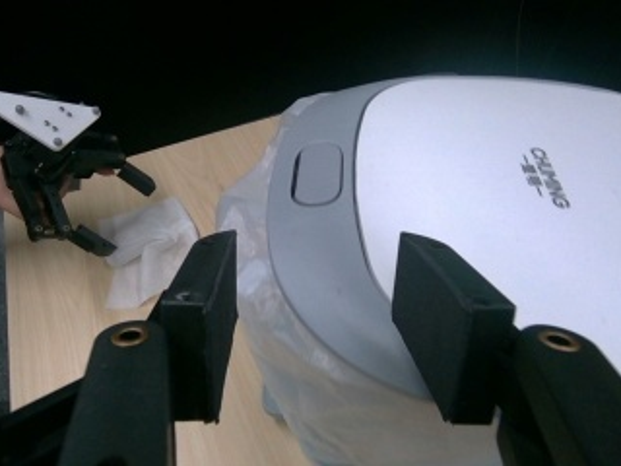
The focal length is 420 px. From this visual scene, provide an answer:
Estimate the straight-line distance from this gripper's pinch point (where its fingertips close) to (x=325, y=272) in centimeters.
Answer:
4.4

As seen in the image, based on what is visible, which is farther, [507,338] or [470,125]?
[470,125]

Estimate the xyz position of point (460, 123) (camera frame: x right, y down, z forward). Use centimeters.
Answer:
(7.3, -5.4, 21.2)

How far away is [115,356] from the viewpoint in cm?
6.0

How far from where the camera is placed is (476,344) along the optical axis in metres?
0.074

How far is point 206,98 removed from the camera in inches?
47.45

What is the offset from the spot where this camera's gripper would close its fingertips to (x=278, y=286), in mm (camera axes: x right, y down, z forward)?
(-11, 14, 46)

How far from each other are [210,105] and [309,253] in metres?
1.175

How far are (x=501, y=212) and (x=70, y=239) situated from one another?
14.33 inches

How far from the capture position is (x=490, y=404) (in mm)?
79

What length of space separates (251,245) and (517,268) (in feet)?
0.333

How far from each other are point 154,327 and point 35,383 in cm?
39.0

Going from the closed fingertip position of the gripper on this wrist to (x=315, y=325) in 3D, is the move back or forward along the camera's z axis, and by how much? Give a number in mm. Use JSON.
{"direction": "forward", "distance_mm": 33}

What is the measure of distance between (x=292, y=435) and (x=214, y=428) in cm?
6.5

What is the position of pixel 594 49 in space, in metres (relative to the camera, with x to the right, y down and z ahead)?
(0.869, -0.564, 1.366)

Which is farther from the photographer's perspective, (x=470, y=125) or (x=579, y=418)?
(x=470, y=125)

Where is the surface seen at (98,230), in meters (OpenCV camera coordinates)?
(-0.253, -0.003, 0.481)

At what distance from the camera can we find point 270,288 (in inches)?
6.27

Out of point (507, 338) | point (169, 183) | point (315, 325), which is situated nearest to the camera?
point (507, 338)

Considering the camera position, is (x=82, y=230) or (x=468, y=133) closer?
(x=468, y=133)

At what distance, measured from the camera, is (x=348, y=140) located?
20.2cm

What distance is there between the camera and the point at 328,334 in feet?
0.471

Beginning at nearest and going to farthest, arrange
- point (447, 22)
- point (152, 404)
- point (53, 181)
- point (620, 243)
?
1. point (152, 404)
2. point (620, 243)
3. point (53, 181)
4. point (447, 22)

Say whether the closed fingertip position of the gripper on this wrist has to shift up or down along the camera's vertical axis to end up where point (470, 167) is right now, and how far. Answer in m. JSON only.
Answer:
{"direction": "up", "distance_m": 0.035}

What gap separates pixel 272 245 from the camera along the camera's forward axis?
167 millimetres

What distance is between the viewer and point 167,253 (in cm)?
46.1

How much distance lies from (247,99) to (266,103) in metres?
0.069
